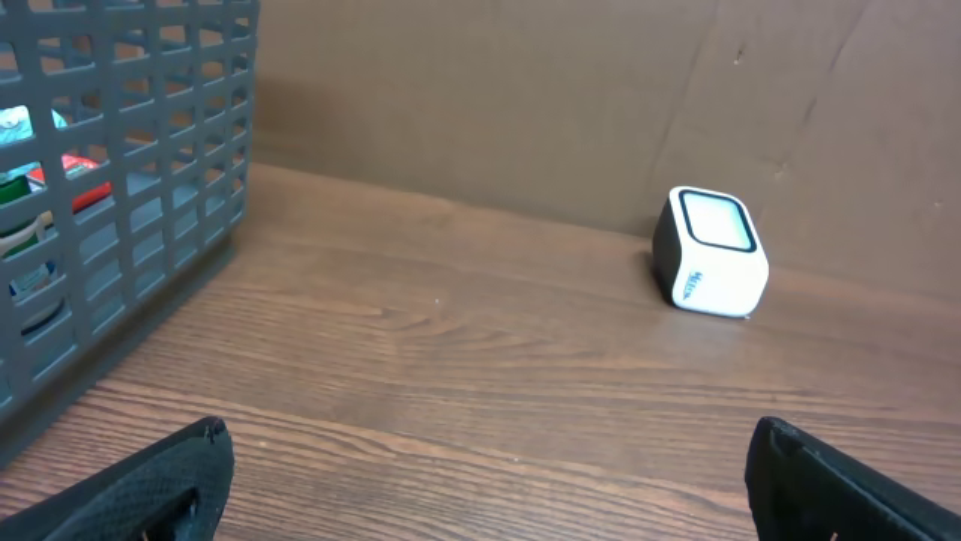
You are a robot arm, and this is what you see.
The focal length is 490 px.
State the up/down offset of the grey plastic basket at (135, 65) from the gripper's pointing line in the gripper's own frame. Answer in a sentence. To bring the jaws onto the grey plastic basket vertically in the wrist view, the gripper should travel 5.9 centimetres up.
how much left or right till im lined up with the grey plastic basket
Answer in a sentence. The TCP must translate sideways to align with the grey plastic basket, by 17.2 centimetres to the left.
find the forward offset of the grey plastic basket from the fingertips along the gripper's pointing direction
Answer in a sentence. In the pointing direction, the distance still to close between the jaws and the grey plastic basket is 19.0 centimetres.
